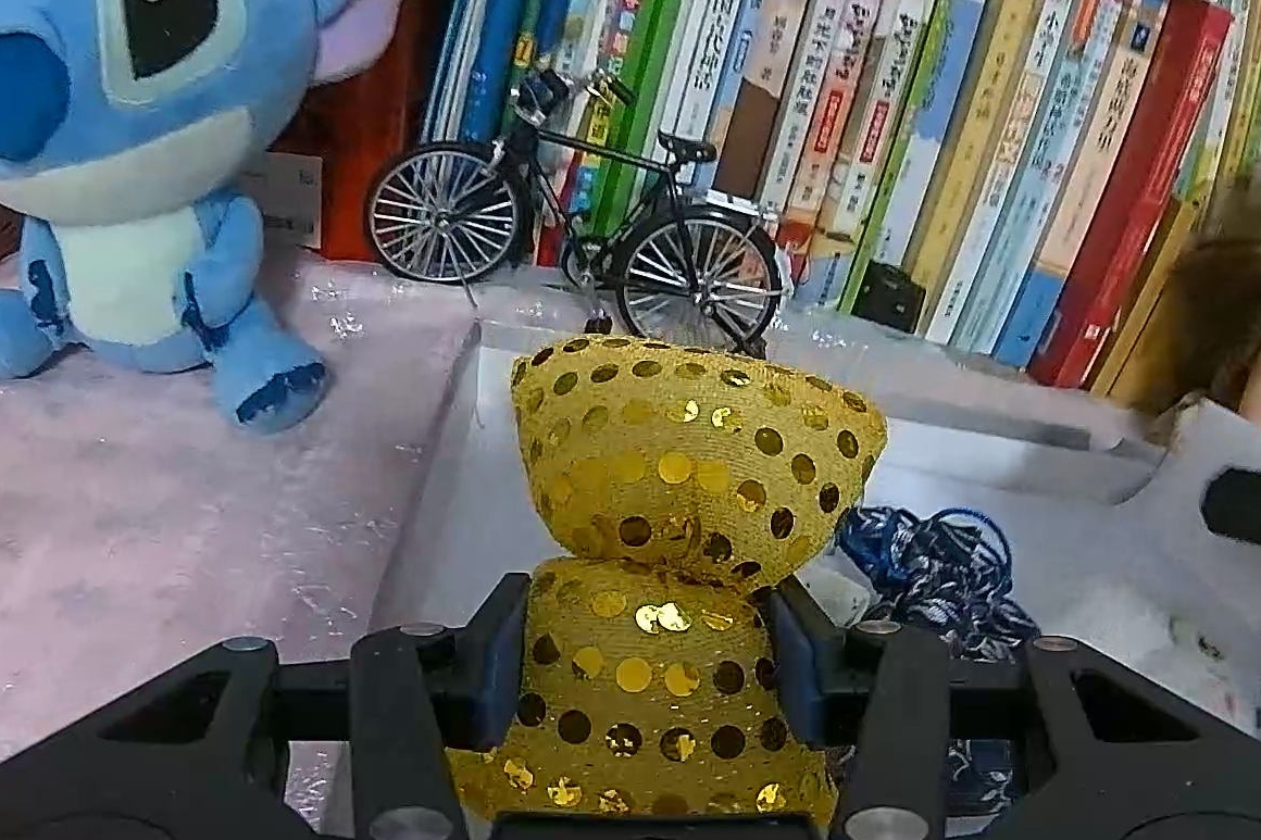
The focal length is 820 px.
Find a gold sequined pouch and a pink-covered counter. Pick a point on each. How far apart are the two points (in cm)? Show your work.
Gold sequined pouch: pixel (693, 496), depth: about 14.0 cm
Pink-covered counter: pixel (62, 539), depth: about 18.4 cm
Difference in the image plane: about 17.7 cm
Depth difference = 18.4 - 14.0 = 4.4 cm
Total distance = sqrt(difference in the image plane^2 + depth difference^2) = sqrt(17.7^2 + 4.4^2) = 18.2 cm
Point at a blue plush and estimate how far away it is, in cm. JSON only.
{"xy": [127, 148], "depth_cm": 18.1}
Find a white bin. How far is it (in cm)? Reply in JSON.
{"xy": [1040, 463], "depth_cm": 30.6}
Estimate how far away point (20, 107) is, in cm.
15.7
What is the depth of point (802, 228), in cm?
39.7
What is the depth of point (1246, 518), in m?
0.158
